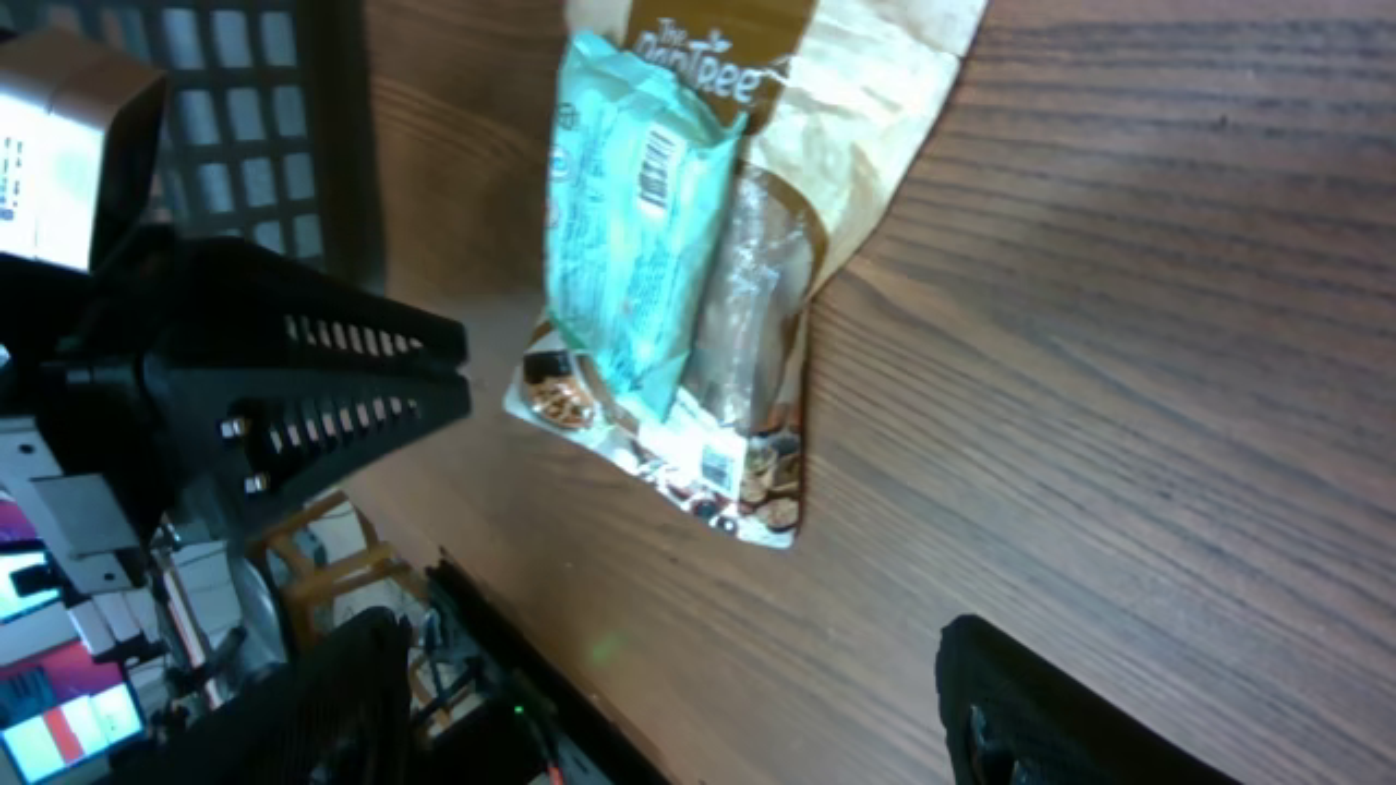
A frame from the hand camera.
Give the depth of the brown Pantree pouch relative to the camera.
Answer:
Depth: 8.3 in.
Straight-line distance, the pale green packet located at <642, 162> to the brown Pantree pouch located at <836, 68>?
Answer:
The distance is about 2.6 in.
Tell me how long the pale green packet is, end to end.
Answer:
Maybe 4.6 in.
